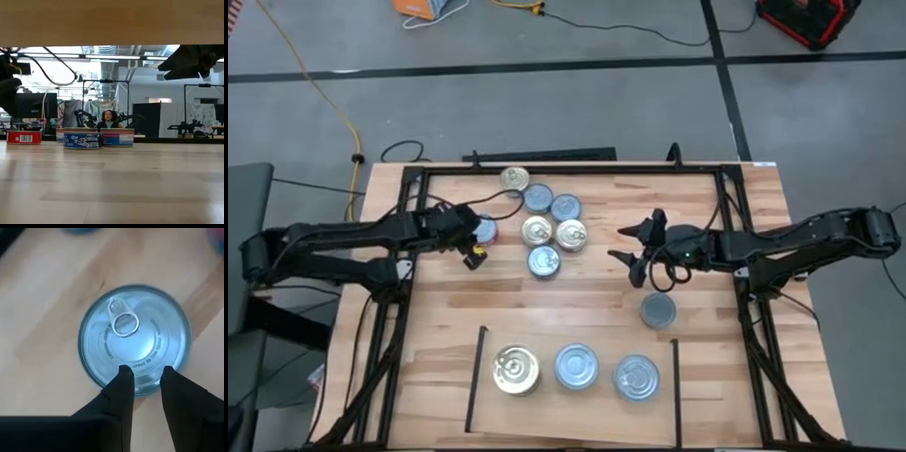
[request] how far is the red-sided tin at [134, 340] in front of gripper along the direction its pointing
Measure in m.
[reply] Something like 0.046 metres.
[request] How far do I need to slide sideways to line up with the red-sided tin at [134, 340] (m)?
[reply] Roughly 0.006 metres to the left for the red-sided tin at [134, 340].
